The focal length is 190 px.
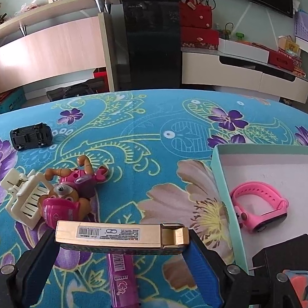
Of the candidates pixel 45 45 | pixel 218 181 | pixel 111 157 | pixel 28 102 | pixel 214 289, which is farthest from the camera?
pixel 28 102

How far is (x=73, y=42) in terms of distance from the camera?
41.05 inches

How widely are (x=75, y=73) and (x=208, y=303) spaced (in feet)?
5.27

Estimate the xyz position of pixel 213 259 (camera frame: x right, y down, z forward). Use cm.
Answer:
(3.2, 5.0, 8.0)

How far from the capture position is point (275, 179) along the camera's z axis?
19.2 cm

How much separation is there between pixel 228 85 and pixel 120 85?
0.79 meters

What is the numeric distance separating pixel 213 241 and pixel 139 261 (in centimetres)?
6.5

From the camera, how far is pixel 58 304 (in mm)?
93

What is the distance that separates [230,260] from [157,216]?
7.6 cm

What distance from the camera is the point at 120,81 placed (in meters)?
1.30

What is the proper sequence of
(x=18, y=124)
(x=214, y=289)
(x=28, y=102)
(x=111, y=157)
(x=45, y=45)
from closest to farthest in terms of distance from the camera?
(x=214, y=289)
(x=111, y=157)
(x=18, y=124)
(x=45, y=45)
(x=28, y=102)

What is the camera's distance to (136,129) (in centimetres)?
24.7

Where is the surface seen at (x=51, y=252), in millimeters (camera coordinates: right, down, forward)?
(-56, 55, 83)

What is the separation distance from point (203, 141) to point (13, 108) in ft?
5.24

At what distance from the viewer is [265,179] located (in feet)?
0.63

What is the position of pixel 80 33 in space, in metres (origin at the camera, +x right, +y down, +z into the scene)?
(-0.437, -0.844, 1.012)

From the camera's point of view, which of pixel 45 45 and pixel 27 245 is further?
pixel 45 45

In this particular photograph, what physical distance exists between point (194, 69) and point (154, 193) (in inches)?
46.53

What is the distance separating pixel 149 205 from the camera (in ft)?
0.55

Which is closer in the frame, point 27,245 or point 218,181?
point 27,245

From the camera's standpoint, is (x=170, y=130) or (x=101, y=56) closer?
(x=170, y=130)

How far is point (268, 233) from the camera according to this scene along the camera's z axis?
0.14 m

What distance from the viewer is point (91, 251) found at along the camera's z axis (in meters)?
0.10
